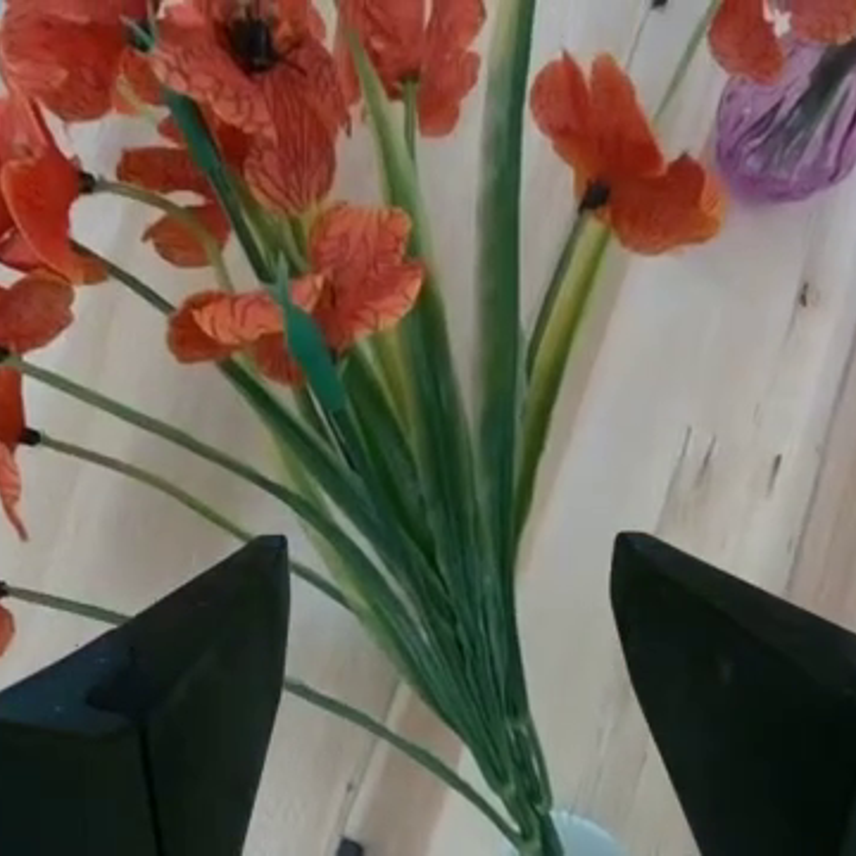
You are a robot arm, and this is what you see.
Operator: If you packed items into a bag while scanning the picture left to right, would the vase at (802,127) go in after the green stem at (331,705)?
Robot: Yes
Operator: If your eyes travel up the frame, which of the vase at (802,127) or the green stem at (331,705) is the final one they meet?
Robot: The vase
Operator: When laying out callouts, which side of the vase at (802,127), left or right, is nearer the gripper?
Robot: Left
